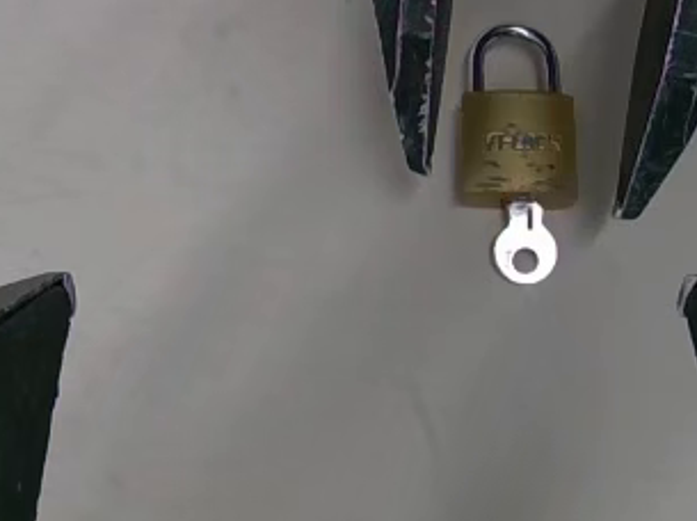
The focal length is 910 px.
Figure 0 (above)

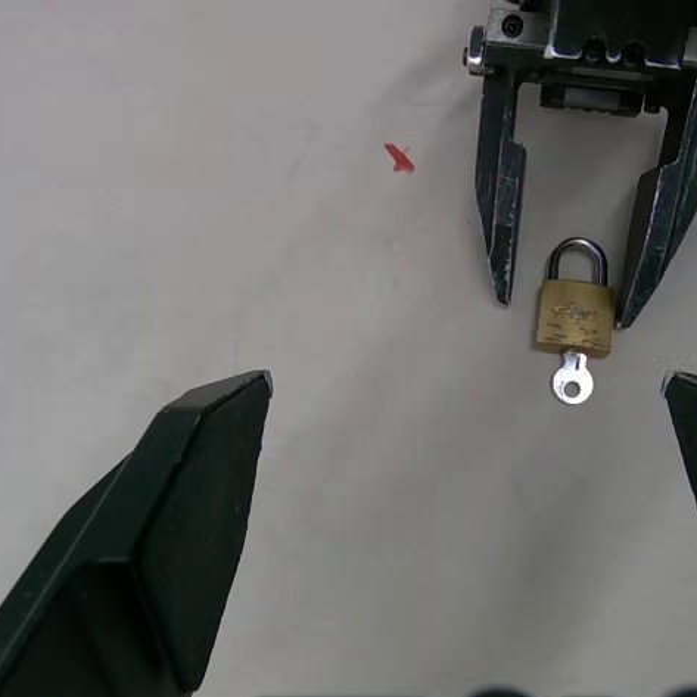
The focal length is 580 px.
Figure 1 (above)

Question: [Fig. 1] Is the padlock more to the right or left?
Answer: right

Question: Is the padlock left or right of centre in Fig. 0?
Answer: right

